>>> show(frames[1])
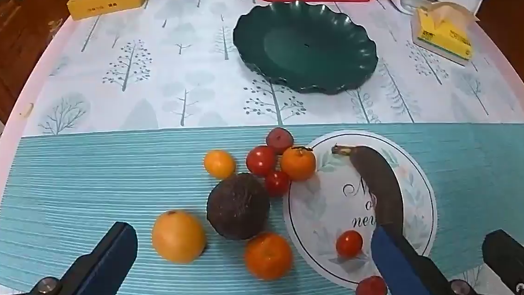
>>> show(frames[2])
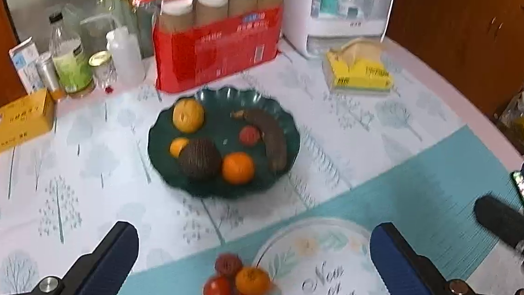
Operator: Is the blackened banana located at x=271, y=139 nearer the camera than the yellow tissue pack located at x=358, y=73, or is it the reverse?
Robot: blackened banana
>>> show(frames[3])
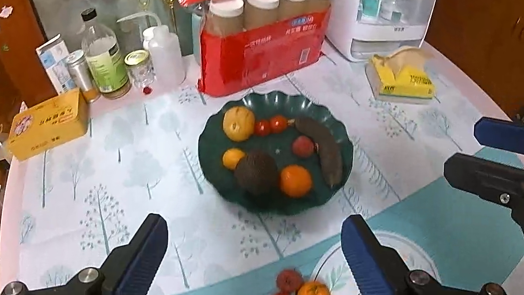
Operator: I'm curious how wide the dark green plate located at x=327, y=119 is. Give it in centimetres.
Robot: 24.1
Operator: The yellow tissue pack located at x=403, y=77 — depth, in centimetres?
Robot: 50.0
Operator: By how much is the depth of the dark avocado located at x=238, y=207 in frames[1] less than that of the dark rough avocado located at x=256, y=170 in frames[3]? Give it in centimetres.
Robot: 11.8
